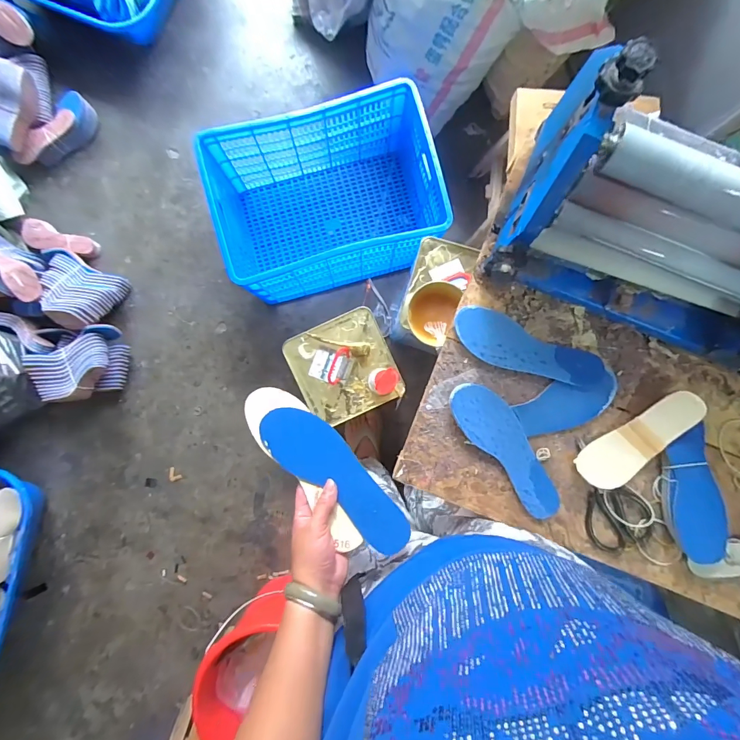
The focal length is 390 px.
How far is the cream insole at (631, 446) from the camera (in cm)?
57.2
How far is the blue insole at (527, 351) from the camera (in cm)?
59.3
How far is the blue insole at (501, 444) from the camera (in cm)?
58.4
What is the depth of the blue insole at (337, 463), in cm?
49.1
